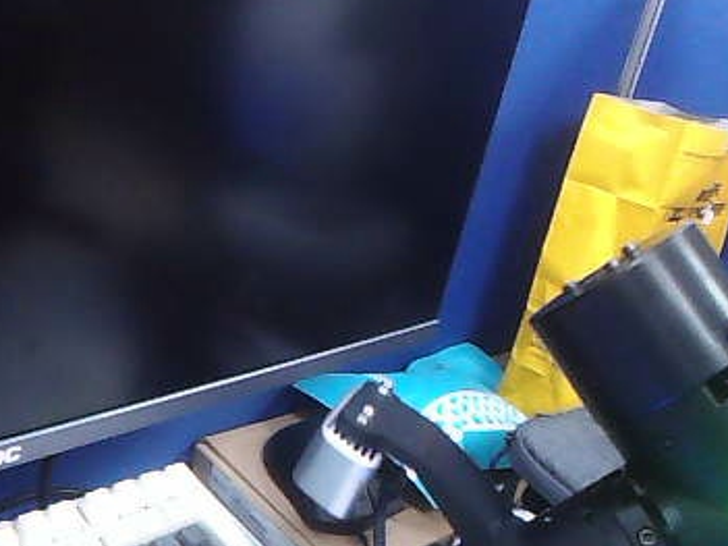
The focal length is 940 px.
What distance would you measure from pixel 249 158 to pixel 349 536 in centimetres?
31.3

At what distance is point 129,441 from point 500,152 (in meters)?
0.383

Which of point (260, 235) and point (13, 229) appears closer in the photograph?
point (13, 229)

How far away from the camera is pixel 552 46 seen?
0.780m

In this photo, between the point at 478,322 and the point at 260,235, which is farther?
the point at 478,322

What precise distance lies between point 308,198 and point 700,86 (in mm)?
499

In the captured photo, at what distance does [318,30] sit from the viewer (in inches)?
16.79

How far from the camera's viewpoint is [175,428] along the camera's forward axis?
671 millimetres

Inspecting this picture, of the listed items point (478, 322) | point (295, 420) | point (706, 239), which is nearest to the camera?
point (706, 239)

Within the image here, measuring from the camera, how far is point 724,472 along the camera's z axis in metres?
0.282

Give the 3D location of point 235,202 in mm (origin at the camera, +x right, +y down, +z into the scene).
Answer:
(-60, -33, 437)

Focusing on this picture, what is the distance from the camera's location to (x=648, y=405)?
0.290m

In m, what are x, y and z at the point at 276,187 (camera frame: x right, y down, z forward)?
(-0.042, -0.041, 0.452)

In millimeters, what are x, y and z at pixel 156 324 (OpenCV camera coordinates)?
(-97, 24, 437)

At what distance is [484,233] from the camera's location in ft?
2.721

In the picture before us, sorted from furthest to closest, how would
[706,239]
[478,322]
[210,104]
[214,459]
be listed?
1. [478,322]
2. [214,459]
3. [210,104]
4. [706,239]

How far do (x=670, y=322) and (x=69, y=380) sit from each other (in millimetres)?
259

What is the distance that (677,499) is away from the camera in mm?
293

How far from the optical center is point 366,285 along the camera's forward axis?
1.774 feet

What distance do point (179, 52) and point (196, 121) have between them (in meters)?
0.032

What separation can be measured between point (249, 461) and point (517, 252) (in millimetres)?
336

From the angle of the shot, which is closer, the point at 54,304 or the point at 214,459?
the point at 54,304

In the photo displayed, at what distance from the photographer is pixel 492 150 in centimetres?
78.6
